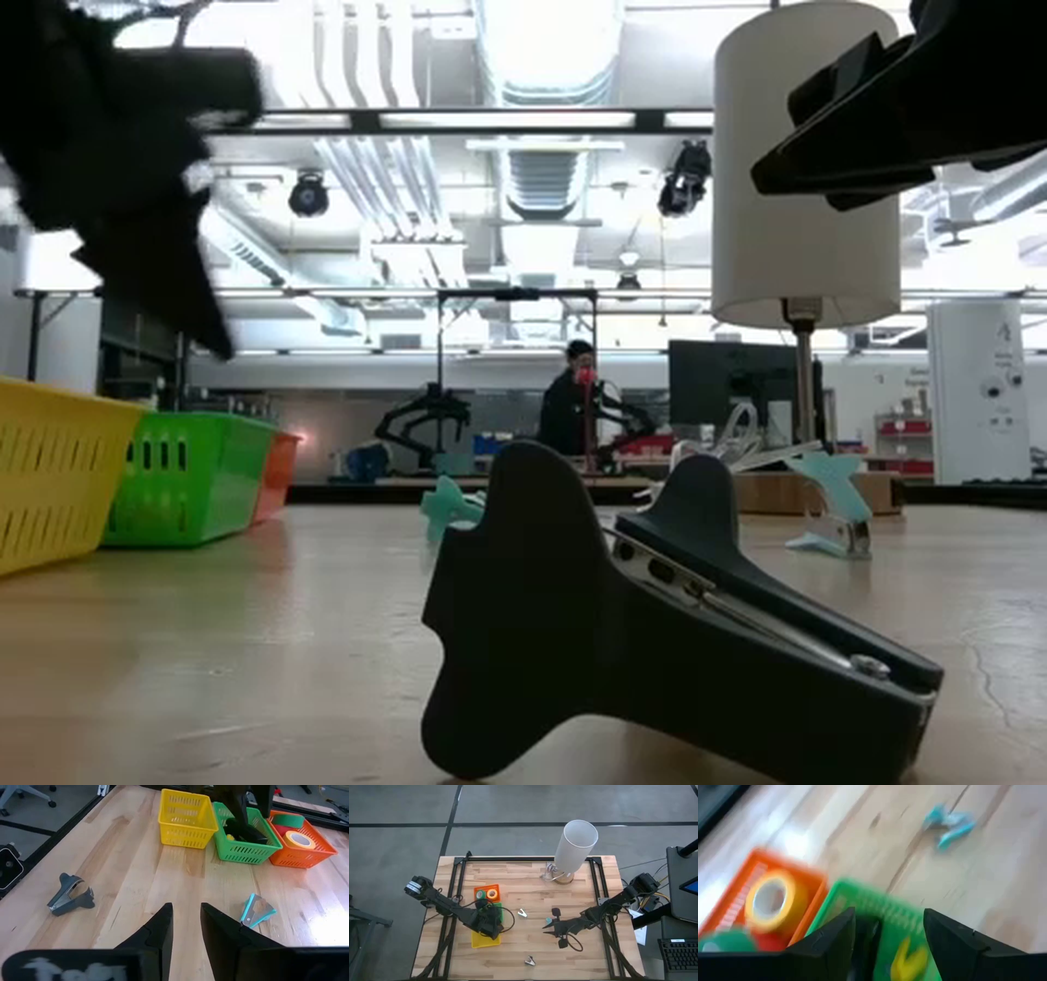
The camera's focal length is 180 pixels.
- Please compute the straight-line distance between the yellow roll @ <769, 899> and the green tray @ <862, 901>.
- 11.3 cm
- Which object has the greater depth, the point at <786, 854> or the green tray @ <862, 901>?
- The point at <786, 854>
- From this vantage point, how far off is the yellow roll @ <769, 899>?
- 20.8 cm
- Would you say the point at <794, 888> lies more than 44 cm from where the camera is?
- No
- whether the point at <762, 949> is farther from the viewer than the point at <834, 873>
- No
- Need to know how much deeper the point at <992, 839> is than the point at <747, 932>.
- 3.2 cm
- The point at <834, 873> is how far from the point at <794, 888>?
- 7.1 cm
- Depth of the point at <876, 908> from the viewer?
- 19.1 cm
